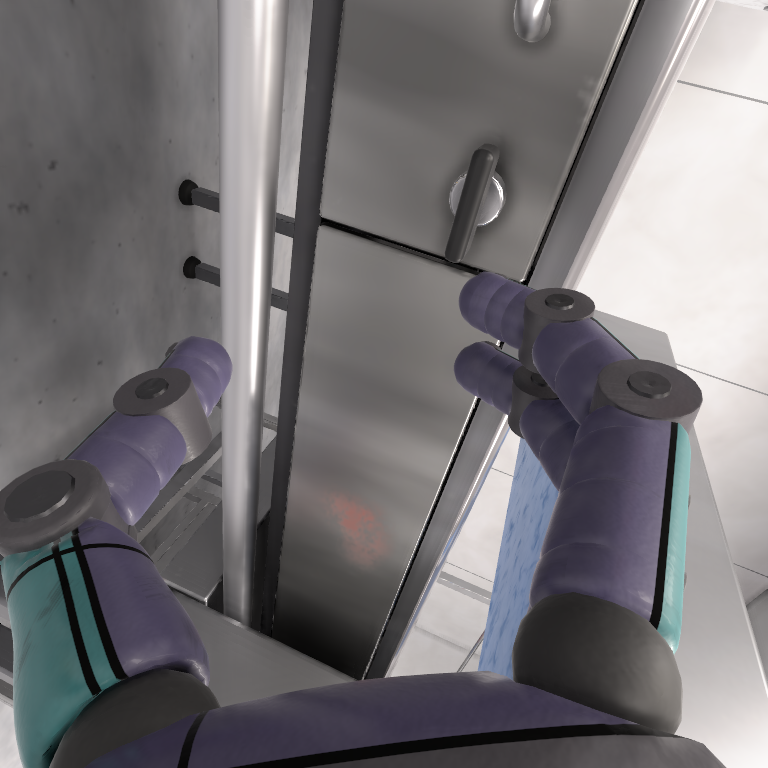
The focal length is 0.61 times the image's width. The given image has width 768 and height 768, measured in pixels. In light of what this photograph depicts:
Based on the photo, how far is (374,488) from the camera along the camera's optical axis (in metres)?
0.32

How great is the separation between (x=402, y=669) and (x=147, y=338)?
406.6cm

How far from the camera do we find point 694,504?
2.229 ft

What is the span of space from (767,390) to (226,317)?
117.39 inches

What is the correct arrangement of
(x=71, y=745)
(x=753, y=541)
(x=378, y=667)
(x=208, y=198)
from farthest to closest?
(x=753, y=541) → (x=208, y=198) → (x=378, y=667) → (x=71, y=745)

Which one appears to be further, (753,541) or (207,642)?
(753,541)

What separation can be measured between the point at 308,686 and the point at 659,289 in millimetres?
2525

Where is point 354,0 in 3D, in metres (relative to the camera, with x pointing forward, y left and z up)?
(0.181, 0.011, 0.144)

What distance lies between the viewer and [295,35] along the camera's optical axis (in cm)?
153.0

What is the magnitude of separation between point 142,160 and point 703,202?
222.2 cm

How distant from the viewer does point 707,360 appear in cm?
247.2

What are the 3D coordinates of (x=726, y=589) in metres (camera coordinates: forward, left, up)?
(0.573, -0.405, -0.243)

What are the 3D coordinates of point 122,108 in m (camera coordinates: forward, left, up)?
(1.036, 0.559, 0.589)

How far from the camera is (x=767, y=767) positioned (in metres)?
0.43

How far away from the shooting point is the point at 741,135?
1.97 meters

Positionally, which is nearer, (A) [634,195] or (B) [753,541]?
(A) [634,195]

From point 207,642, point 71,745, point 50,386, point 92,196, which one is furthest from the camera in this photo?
point 50,386

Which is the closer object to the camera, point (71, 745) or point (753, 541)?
point (71, 745)

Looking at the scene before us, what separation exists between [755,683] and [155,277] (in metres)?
1.43

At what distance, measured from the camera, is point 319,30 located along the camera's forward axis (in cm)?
20.2

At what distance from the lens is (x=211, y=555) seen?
48.2cm

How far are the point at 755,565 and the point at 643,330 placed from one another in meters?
2.86

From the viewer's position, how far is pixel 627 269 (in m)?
2.37
